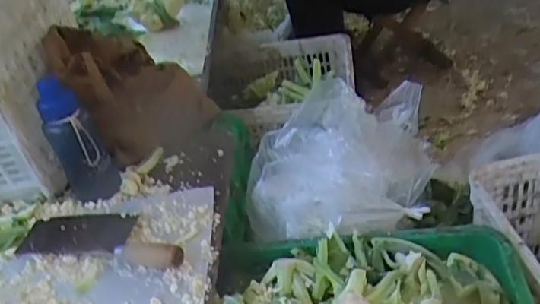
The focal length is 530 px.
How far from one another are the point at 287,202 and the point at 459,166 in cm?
40.4

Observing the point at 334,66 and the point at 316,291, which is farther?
the point at 334,66

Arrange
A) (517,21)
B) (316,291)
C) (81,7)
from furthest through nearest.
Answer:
1. (81,7)
2. (517,21)
3. (316,291)

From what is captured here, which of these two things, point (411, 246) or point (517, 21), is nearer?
point (411, 246)

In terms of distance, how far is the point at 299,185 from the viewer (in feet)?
2.498

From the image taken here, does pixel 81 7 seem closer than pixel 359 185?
No

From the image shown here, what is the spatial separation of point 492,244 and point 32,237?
1.987 ft

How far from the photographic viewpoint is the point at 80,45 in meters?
0.780

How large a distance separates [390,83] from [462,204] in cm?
32.3

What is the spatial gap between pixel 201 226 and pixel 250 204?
10.6 centimetres

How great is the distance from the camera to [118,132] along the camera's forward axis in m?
0.782

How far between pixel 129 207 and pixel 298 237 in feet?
0.791

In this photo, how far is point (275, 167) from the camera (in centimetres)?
75.7

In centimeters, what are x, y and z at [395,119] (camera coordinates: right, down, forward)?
(21.2, -5.4, 88.4)

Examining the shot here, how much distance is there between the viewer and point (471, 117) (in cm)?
108.5

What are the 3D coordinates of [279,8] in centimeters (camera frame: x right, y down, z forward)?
(2.0, -29.9, 109.7)

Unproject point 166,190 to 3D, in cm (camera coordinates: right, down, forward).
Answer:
(-15.0, 5.6, 76.1)

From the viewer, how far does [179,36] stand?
1.077m

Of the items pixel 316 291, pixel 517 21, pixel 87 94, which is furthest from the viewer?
pixel 517 21

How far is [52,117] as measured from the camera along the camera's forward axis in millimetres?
685

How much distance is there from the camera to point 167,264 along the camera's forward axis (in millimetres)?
650

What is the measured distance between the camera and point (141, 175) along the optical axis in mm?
791

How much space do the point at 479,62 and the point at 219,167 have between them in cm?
59.6
